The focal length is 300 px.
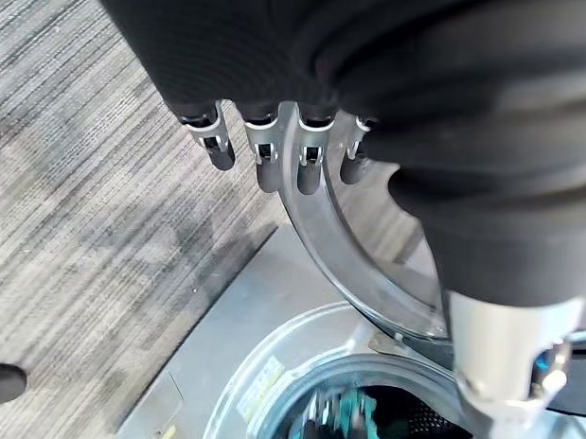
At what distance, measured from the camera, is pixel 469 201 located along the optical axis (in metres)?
0.057

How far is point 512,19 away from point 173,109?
0.304 ft

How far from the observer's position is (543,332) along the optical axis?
2.63 inches

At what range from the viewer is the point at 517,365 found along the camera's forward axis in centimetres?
7.5

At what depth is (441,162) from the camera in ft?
0.183

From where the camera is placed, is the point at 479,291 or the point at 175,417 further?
the point at 175,417

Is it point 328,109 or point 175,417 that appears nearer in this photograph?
point 328,109

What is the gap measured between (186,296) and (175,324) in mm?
56

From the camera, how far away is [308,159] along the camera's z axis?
141 millimetres

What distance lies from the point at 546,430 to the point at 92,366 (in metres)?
0.596

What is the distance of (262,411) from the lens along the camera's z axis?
1.169 ft

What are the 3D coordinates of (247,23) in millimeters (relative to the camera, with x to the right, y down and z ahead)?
(-9, -41, 64)

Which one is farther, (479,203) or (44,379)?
(44,379)

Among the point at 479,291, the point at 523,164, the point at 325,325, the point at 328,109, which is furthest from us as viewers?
the point at 325,325

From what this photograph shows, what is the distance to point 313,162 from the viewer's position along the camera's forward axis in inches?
5.56

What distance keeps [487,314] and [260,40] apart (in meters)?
0.082

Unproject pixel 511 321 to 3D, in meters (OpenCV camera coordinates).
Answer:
(0.051, 0.024, 0.068)

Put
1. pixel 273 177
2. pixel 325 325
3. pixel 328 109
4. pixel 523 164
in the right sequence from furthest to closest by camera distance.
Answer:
pixel 325 325, pixel 273 177, pixel 328 109, pixel 523 164

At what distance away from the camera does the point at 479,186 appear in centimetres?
5.5

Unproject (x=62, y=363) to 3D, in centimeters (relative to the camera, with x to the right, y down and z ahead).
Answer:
(-36.2, 22.7, 46.1)

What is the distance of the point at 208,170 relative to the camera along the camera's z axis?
1.709 ft

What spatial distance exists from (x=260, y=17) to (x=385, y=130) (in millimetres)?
34
